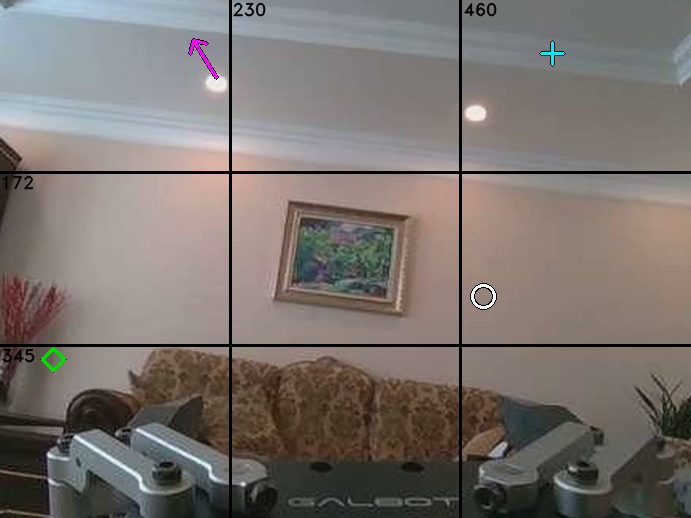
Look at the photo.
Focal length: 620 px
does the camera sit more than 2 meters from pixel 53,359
Yes.
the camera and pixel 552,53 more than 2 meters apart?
Yes.
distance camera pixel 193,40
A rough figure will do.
~3.3 meters.
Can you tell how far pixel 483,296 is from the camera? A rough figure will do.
~3.9 meters.
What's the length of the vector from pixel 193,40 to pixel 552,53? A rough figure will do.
~1.9 meters.
